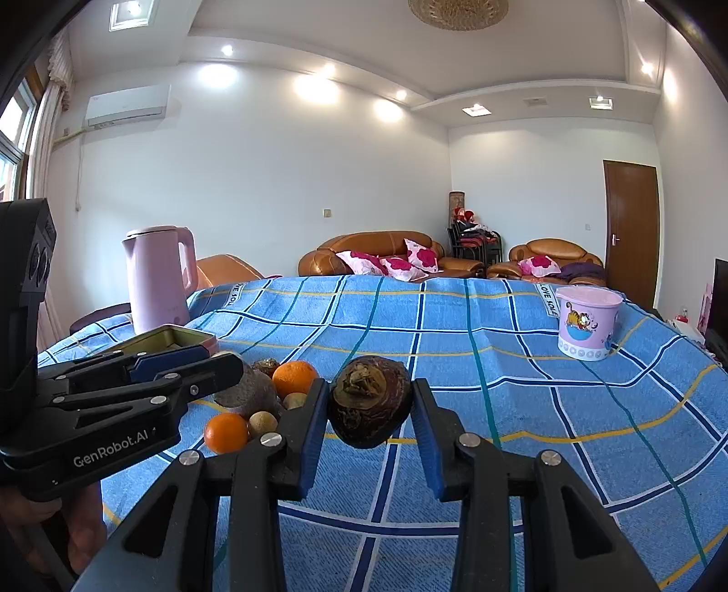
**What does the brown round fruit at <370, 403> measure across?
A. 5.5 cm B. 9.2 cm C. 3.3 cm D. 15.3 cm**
C

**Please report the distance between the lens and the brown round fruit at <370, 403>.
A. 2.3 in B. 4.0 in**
B

